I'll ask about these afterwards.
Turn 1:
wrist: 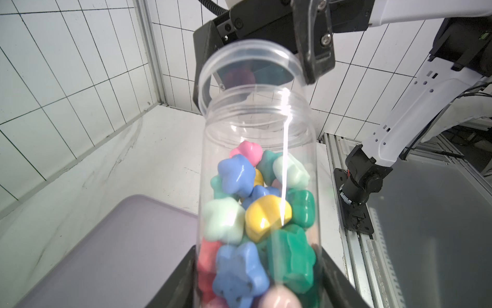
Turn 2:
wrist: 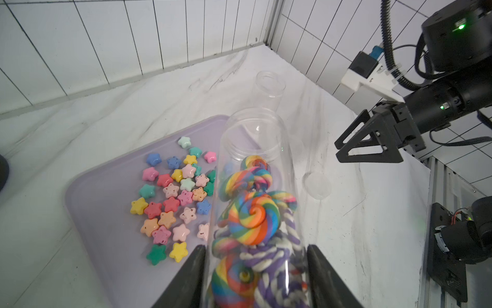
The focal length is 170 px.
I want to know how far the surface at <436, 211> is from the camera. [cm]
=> 40.7 centimetres.
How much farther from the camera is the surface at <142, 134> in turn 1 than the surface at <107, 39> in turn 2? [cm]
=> 22.5 centimetres.
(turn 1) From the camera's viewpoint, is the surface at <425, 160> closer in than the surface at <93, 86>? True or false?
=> False.
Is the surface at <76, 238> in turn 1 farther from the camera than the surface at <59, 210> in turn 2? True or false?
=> True.
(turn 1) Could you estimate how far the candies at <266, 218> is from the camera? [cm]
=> 6.9 centimetres.
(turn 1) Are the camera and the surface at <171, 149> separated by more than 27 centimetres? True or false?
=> True.
